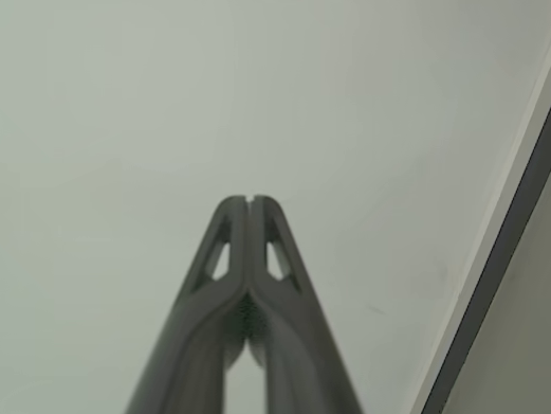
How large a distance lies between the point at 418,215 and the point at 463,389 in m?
0.395

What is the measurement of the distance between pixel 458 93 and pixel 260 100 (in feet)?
0.843

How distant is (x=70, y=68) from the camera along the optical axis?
600 millimetres

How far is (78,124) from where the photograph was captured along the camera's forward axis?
642mm

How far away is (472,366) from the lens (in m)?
0.939

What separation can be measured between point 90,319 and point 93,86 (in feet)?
1.310

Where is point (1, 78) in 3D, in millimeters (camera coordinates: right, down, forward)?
(-331, -155, 598)

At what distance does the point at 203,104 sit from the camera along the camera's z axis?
643mm

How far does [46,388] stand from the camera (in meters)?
0.913

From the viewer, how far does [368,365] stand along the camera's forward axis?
95.2 centimetres

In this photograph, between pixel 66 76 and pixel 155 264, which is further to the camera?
pixel 155 264

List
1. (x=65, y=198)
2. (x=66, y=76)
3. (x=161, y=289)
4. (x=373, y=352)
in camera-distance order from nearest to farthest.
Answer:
(x=66, y=76)
(x=65, y=198)
(x=161, y=289)
(x=373, y=352)

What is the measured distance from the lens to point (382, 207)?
2.490 feet

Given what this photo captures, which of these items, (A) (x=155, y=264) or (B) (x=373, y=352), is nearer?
(A) (x=155, y=264)

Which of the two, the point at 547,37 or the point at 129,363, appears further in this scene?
the point at 129,363

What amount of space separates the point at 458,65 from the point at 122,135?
43.7 centimetres

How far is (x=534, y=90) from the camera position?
0.675 m

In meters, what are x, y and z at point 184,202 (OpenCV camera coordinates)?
(-0.130, -0.007, 0.723)

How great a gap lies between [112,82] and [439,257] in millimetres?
552

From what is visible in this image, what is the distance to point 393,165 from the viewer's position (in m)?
0.721

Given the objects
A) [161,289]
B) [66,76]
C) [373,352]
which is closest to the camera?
[66,76]

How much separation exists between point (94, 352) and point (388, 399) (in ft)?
1.821

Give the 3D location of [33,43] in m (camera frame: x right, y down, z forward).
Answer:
(-0.283, -0.191, 0.579)
